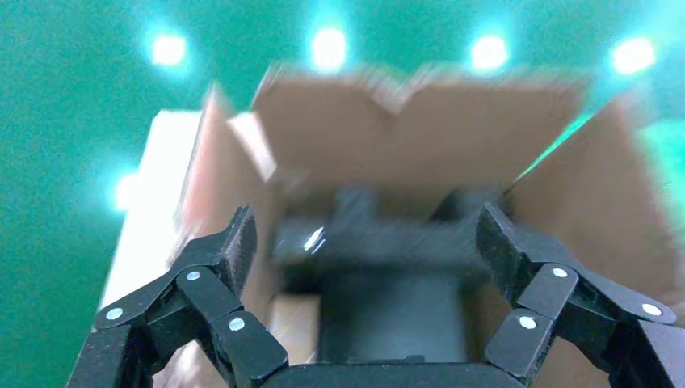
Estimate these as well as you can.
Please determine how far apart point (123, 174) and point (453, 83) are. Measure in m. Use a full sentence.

The straight-line distance between point (123, 174) and point (453, 83) is 0.394 m.

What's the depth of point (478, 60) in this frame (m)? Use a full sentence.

Point (478, 60) has a depth from the camera of 0.483 m.

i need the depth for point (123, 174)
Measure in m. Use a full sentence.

Looking through the camera, point (123, 174) is about 0.419 m away.

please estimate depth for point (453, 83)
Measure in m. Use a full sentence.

From the lens, point (453, 83) is about 0.204 m away.

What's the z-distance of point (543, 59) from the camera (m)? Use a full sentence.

The distance from the camera to point (543, 59) is 0.487 m.

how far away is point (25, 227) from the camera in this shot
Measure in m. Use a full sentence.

The distance from the camera to point (25, 227) is 0.396 m.

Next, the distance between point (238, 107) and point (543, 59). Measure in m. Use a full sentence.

The segment joining point (238, 107) and point (543, 59) has a length of 0.422 m.

